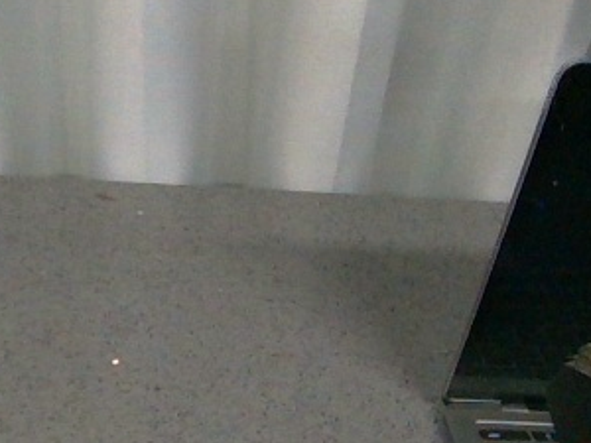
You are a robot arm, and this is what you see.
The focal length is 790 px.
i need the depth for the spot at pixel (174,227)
approximately 58.4 centimetres

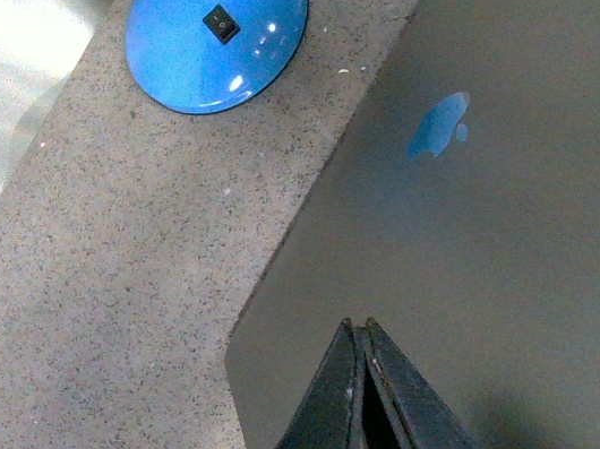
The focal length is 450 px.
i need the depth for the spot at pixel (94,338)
approximately 30.8 centimetres

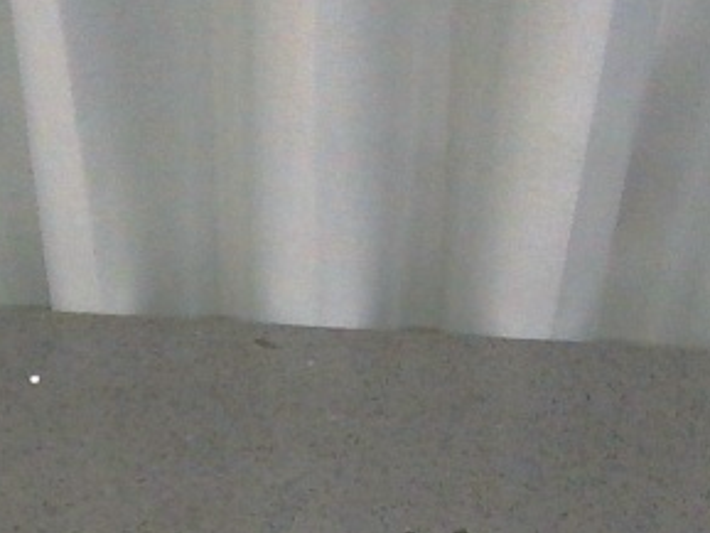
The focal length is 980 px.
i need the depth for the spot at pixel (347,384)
approximately 58.5 centimetres

